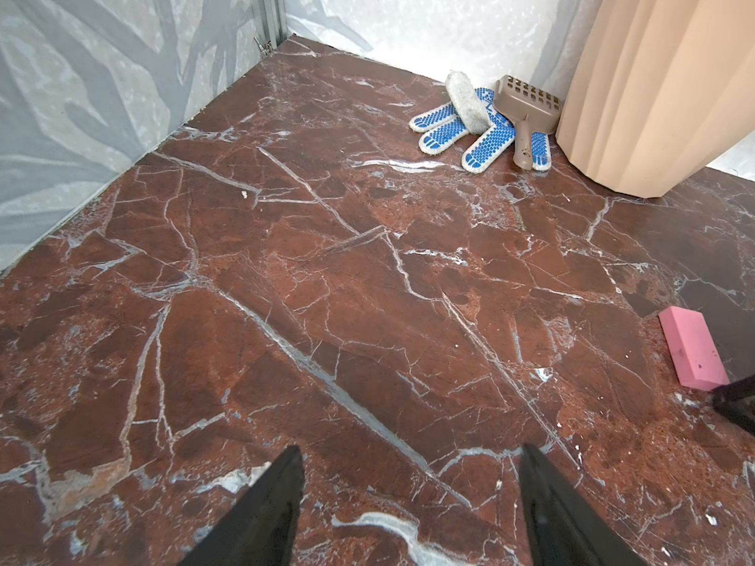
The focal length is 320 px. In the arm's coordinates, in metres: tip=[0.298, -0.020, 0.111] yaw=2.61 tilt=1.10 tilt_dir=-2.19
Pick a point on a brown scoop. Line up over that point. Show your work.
Brown scoop: pixel (522, 103)
Spot straight below the gripper: (375, 494)
Error right in the image ≈ 0.157 m
Error up in the image ≈ 0.376 m
Image right, in the arm's axes = (cos(yaw), sin(yaw)) = (cos(2.61), sin(2.61)) = (-0.862, 0.507)
Image up, in the arm's axes = (-sin(yaw), cos(yaw)) = (-0.507, -0.862)
Move = error right * image right + error up * image up = 0.157 * (-0.862, 0.507) + 0.376 * (-0.507, -0.862) = (-0.326, -0.245) m
Target = tip + move = (0.298, -0.020) + (-0.326, -0.245) = (-0.028, -0.265) m
Length of the move = sqrt((-0.326)^2 + (-0.245)^2) = 0.408 m
Lined up to begin with (within 0.02 m)? 0.408 >= 0.02, so no
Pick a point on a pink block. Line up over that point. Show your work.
Pink block: pixel (695, 356)
Spot straight below the gripper: (375, 494)
Error right in the image ≈ 0.241 m
Error up in the image ≈ 0.083 m
Image right, in the arm's axes = (cos(yaw), sin(yaw)) = (cos(2.61), sin(2.61)) = (-0.862, 0.507)
Image up, in the arm's axes = (-sin(yaw), cos(yaw)) = (-0.507, -0.862)
Move = error right * image right + error up * image up = 0.241 * (-0.862, 0.507) + 0.083 * (-0.507, -0.862) = (-0.250, 0.051) m
Target = tip + move = (0.298, -0.020) + (-0.250, 0.051) = (0.048, 0.031) m
Length of the move = sqrt((-0.250)^2 + 0.051^2) = 0.255 m
Lined up to begin with (within 0.02 m)? 0.255 >= 0.02, so no
